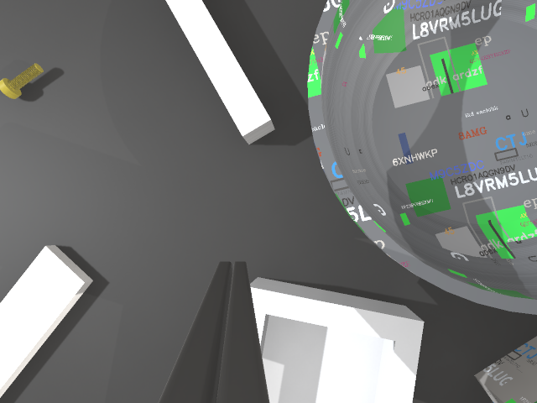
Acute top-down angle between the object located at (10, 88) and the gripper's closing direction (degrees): 33°
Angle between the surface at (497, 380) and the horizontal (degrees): 90°
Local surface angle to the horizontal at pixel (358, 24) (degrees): 61°
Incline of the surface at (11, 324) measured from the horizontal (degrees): 0°
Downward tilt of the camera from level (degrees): 82°
